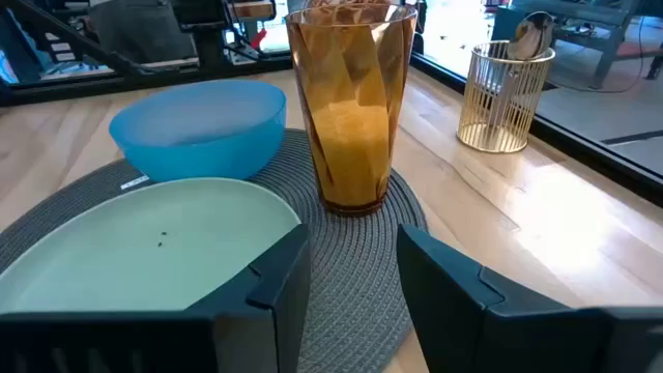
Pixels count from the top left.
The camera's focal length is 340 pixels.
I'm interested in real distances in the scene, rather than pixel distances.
d(point (578, 110), point (40, 80)):
2833 millimetres
distance to point (578, 110) minus distance to point (40, 80):
1708 millimetres
point (535, 89) depth:
347 millimetres
depth reading for point (292, 131):
448 millimetres
